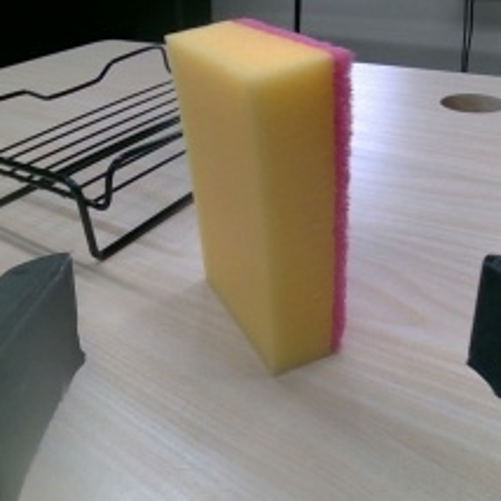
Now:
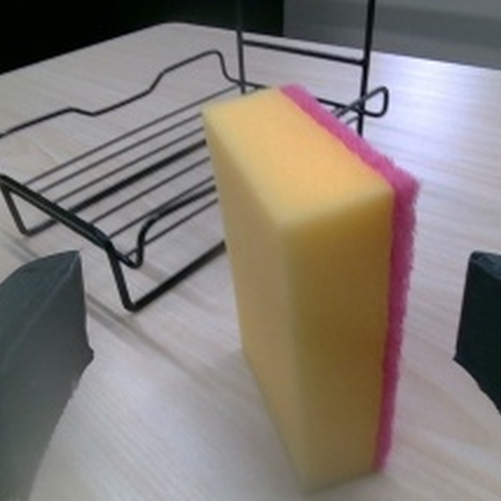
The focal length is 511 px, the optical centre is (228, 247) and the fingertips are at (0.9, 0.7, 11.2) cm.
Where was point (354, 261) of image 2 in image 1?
[307, 119]
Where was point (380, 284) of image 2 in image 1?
[328, 147]
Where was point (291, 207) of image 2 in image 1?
[254, 68]
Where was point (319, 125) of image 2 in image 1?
[269, 33]
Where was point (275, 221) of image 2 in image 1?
[242, 80]
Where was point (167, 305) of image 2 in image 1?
[131, 252]
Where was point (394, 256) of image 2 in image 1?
[337, 120]
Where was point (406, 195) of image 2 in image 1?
[343, 64]
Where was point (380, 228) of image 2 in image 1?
[325, 91]
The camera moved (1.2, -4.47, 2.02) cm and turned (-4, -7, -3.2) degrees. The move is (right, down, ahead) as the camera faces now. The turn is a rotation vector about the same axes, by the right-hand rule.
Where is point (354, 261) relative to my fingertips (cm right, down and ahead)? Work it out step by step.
Match in image 1: (307, 119)
Lens distortion: small
Without the rotation = (307, 119) rotated by (4, 7, 3.2) degrees = (383, 83)
Disparity in y = 83 - 261 = -178 px
Pixels from centre = 83 - 247 = -164 px
Depth = (focal length × move down - pixels from centre × move ahead) / disparity = (511 × (-4.47) - (-164) × 2.02) / (-178) = (-2284.17 - (-331.28)) / (-178) = -1952.89 / (-178) = 11.0 cm
Right of the camera = (x - centre x) × depth / focal length = (354 - 228) × 11.0 / 511 = 2.7 cm
Down from the camera = (y - centre y) × depth / focal length = (261 - 247) × 11.0 / 511 = 0.3 cm
From the fingertips = (right, down, depth) - fingertips = (2.7, 0.3, 11.0) - (0.9, 0.7, 11.2) = (1.8, -0.4, -0.2) cm
Between the fingers? yes
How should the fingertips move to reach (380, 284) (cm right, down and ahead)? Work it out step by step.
Match in image 1: (328, 147)
Lens distortion: small
Without the rotation = (328, 147) rotated by (4, 7, 3.2) degrees = (404, 113)
Disparity in y = 113 - 284 = -171 px
Pixels from centre = 113 - 247 = -134 px
Depth = (focal length × move down - pixels from centre × move ahead) / disparity = (511 × (-4.47) - (-134) × 2.02) / (-171) = (-2284.17 - (-270.68)) / (-171) = -2013.49 / (-171) = 11.8 cm
Right of the camera = (x - centre x) × depth / focal length = (380 - 228) × 11.8 / 511 = 3.5 cm
Down from the camera = (y - centre y) × depth / focal length = (284 - 247) × 11.8 / 511 = 0.9 cm
From the fingertips = (right, down, depth) - fingertips = (3.5, 0.9, 11.8) - (0.9, 0.7, 11.2) = (2.6, 0.2, 0.6) cm
Between the fingers? maybe
